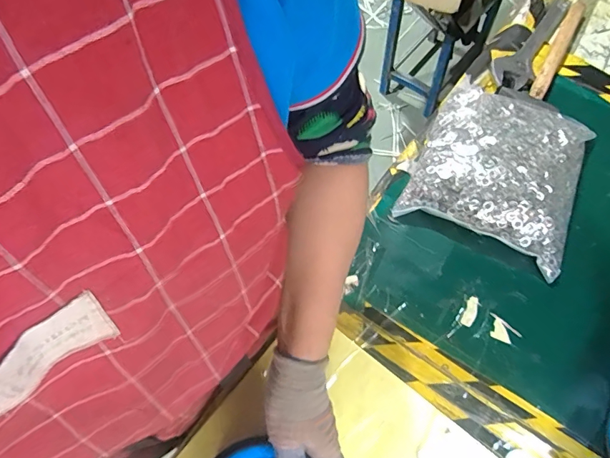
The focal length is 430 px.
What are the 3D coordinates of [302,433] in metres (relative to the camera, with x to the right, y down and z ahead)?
(-0.001, 0.175, 0.373)

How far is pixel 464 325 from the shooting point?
0.550 meters

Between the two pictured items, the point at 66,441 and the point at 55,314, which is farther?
the point at 66,441

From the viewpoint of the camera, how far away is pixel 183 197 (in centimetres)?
22.3

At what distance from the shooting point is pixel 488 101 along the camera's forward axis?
25.92 inches

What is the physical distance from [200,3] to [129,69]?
42mm

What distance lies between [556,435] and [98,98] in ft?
1.871

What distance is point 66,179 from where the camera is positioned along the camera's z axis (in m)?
0.176

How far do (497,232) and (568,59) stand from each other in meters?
0.407

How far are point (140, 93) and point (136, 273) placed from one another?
89 millimetres

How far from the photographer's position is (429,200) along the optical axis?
1.950 ft

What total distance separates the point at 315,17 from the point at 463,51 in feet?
5.314

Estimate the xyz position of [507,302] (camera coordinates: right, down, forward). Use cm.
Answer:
(27.0, 9.8, 55.9)

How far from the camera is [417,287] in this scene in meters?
0.577

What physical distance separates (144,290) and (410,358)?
394mm

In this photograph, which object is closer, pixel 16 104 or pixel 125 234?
pixel 16 104

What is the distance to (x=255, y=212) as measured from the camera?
266mm

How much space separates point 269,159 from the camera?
252 millimetres

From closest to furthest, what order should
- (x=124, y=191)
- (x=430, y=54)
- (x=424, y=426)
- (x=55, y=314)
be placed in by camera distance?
(x=124, y=191), (x=55, y=314), (x=424, y=426), (x=430, y=54)

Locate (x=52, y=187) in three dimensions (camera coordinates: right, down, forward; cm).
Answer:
(-9.6, -1.6, 17.3)

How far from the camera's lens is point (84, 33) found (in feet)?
0.513

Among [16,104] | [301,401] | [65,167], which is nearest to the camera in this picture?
[16,104]

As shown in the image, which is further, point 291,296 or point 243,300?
point 291,296
